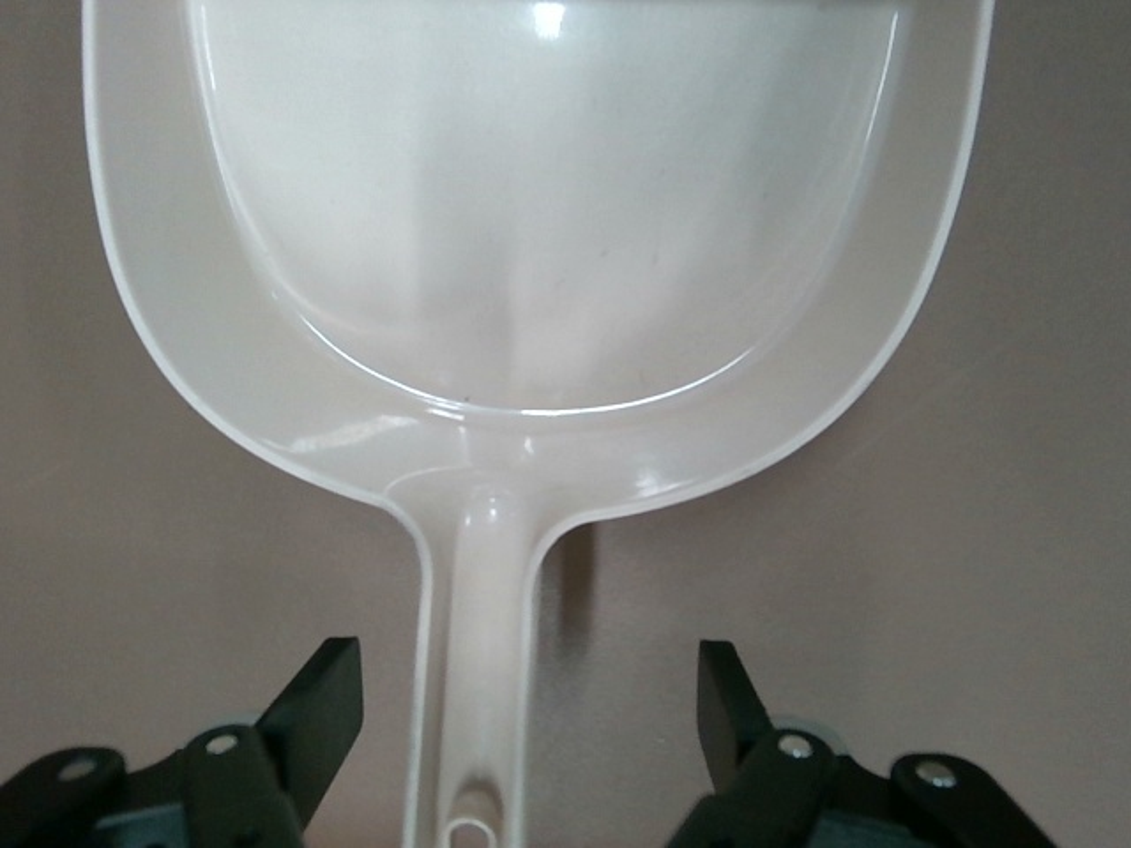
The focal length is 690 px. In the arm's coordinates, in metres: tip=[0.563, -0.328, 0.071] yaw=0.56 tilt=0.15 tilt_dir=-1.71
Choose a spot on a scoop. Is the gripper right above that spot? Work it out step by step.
Scoop: pixel (520, 272)
Going straight down, the gripper lands at: (561, 567)
Offset right in the image ≈ -0.010 m
Offset up in the image ≈ 0.099 m
Image right, in the arm's axes = (cos(yaw), sin(yaw)) = (cos(0.56), sin(0.56)) = (0.847, 0.531)
Image up, in the arm's axes = (-sin(yaw), cos(yaw)) = (-0.531, 0.847)
Move = offset right × image right + offset up × image up = -0.010 × (0.847, 0.531) + 0.099 × (-0.531, 0.847) = (-0.061, 0.079) m
Goal = tip + move = (0.563, -0.328) + (-0.061, 0.079) = (0.502, -0.249) m
Length of the move = √((-0.061)² + 0.079²) = 0.100 m
Lined up (within 0.02 m)? 0.100 ≥ 0.02, so no
